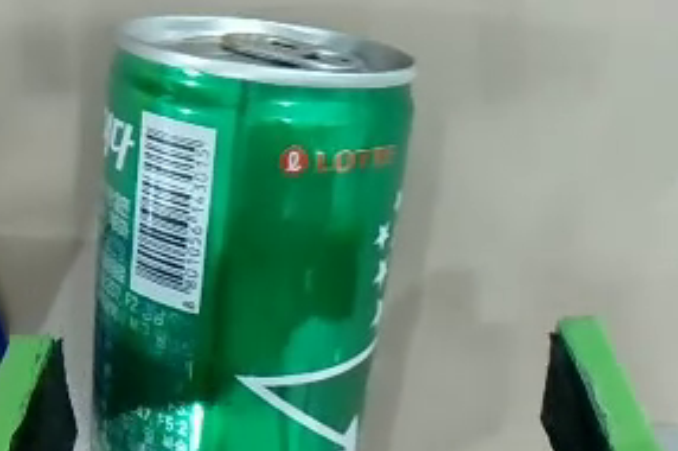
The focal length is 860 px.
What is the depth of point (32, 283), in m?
0.183
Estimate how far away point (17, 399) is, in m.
0.116
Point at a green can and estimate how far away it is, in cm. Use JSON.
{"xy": [242, 335], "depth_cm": 12.7}
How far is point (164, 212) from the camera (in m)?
0.125
